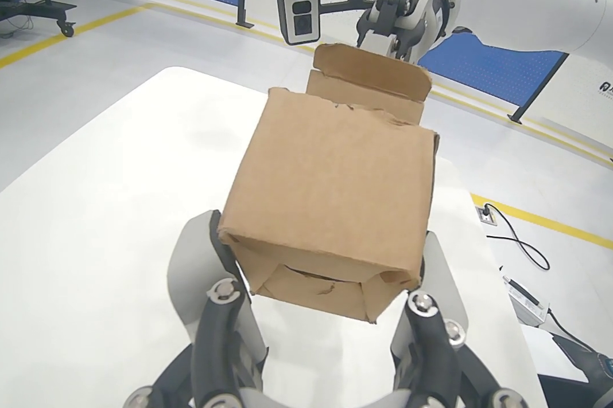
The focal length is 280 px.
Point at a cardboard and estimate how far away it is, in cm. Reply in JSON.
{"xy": [324, 222], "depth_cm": 8.7}
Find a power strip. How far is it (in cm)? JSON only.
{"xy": [530, 312], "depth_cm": 110.4}
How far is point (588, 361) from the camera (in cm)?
63.6
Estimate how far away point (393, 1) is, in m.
0.178
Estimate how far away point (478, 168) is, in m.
1.969
